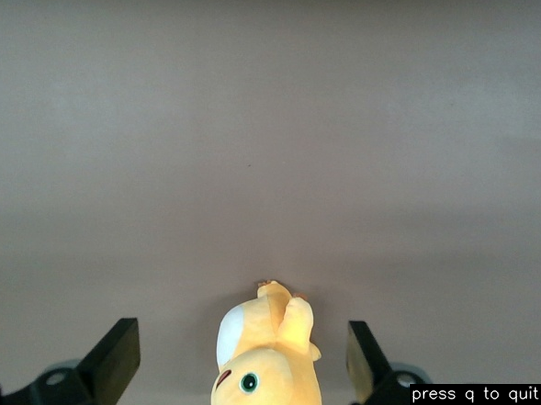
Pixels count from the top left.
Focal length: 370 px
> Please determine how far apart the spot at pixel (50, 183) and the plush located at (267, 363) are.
Around 0.407 m, point to point.
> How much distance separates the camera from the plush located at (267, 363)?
About 0.404 m from the camera.
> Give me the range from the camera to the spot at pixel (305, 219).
0.537 m.
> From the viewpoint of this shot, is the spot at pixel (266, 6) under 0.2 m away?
nope
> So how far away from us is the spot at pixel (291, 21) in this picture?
0.502 m, roughly.
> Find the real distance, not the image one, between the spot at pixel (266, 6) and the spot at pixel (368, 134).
Approximately 0.228 m.
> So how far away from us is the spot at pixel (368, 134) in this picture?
I'd estimate 0.519 m.
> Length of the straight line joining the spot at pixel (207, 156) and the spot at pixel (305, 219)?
Roughly 0.172 m.
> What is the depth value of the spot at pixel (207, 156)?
0.529 m.
